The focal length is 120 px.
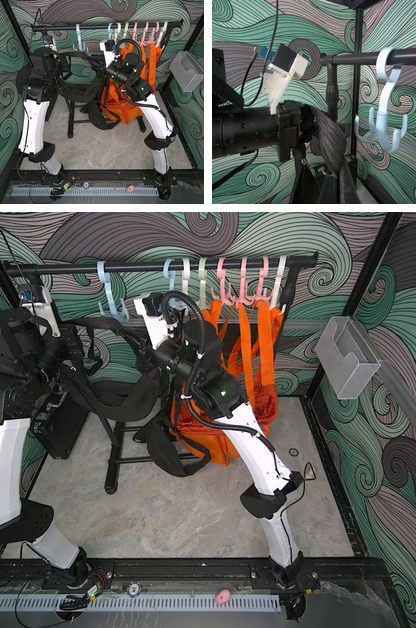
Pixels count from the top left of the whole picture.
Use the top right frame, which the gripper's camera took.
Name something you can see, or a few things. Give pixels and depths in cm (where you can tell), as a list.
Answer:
- blue hook (383, 126): 16.1 cm
- strap (328, 137)

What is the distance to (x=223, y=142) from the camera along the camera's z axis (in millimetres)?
161

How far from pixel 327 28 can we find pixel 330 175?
0.61 m

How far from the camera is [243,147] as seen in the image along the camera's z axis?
0.17 metres

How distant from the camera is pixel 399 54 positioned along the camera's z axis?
12.4 centimetres

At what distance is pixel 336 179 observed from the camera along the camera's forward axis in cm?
7.4

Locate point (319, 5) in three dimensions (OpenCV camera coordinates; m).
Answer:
(0.031, -0.404, 0.524)

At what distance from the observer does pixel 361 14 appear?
0.57m

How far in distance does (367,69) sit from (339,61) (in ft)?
1.49

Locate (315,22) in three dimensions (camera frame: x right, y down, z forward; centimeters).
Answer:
(0.9, -33.4, 53.7)

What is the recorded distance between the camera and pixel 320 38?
22.14 inches

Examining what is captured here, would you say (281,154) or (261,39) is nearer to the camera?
(281,154)

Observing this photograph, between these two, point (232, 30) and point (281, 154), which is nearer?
point (281, 154)

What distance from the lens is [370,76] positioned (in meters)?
0.59

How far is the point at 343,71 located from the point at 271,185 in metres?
0.68

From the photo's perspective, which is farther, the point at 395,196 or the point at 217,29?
the point at 395,196

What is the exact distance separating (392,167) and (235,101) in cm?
66.8

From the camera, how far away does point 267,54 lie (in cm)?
17.2
